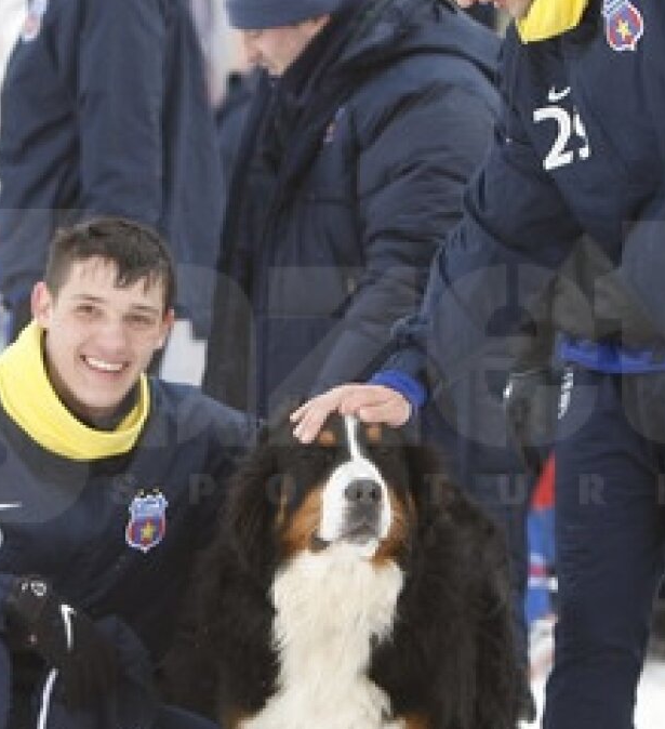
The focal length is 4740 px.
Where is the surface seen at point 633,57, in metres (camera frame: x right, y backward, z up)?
(0.45, -7.04, 0.46)

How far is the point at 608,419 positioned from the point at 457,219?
3.03 ft

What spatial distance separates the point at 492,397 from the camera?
1026 cm

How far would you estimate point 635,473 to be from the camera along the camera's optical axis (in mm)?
8783

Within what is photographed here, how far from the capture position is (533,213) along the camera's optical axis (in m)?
7.96

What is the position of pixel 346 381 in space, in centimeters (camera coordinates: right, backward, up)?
(3, -942, -3)

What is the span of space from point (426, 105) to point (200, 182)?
161cm

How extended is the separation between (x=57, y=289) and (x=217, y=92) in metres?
11.6

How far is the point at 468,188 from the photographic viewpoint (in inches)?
324

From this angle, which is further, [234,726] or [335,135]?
[335,135]

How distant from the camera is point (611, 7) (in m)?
7.10

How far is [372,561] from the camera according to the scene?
794 centimetres

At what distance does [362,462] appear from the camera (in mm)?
7850

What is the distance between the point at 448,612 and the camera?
8026 millimetres

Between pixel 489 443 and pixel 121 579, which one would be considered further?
pixel 489 443

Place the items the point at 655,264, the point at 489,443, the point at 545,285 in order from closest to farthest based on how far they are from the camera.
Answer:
the point at 655,264 → the point at 545,285 → the point at 489,443

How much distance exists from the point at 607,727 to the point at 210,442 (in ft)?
3.25

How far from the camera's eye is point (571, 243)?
8116 mm

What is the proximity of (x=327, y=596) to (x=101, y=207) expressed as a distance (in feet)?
8.84

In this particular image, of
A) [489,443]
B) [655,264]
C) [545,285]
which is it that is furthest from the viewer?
[489,443]

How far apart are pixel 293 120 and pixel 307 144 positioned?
141 millimetres

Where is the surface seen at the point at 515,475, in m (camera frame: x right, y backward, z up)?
(0.40, -10.35, -0.24)
